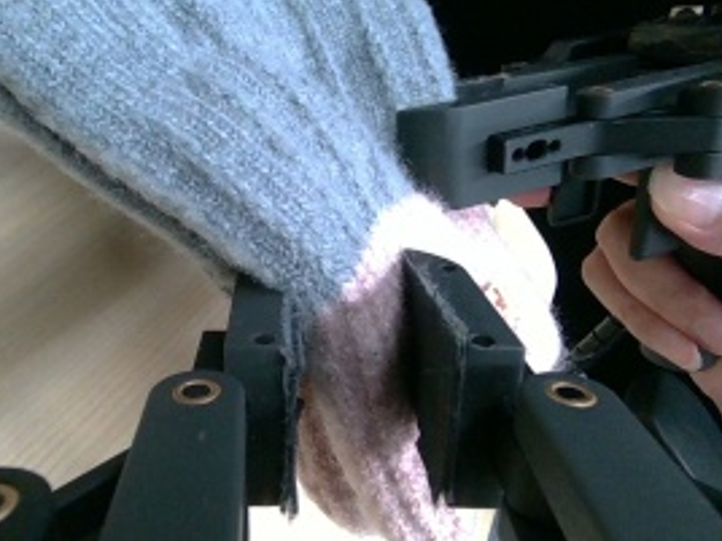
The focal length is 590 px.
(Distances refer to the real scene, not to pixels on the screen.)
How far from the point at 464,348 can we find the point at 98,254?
125 mm

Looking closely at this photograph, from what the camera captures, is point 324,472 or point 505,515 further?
point 324,472

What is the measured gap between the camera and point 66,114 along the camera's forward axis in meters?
0.08

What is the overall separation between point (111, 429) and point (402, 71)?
11.6cm

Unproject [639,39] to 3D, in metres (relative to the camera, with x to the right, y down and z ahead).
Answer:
(0.083, -0.069, 0.183)

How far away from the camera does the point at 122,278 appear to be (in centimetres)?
16.6

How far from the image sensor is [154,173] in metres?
0.08

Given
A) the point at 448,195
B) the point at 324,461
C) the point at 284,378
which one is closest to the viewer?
the point at 284,378

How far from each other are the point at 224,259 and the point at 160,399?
3.0cm

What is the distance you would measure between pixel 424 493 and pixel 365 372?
2.3cm

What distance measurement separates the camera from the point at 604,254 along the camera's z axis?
210 mm

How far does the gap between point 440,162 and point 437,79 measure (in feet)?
0.07

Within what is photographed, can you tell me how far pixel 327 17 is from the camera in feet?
0.39

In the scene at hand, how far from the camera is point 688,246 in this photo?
189 millimetres

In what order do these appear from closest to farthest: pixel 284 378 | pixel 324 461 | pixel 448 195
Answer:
pixel 284 378, pixel 324 461, pixel 448 195

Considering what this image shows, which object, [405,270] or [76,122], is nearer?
[76,122]

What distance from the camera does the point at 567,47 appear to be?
0.634ft

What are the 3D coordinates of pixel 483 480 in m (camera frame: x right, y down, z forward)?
(0.017, 0.029, 0.083)

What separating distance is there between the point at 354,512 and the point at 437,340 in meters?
0.04

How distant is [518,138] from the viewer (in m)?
0.13

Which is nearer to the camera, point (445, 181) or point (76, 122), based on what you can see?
point (76, 122)

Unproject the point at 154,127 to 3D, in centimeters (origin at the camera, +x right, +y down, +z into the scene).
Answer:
(-3.0, -2.1, 8.3)

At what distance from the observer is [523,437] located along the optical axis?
2.76 inches
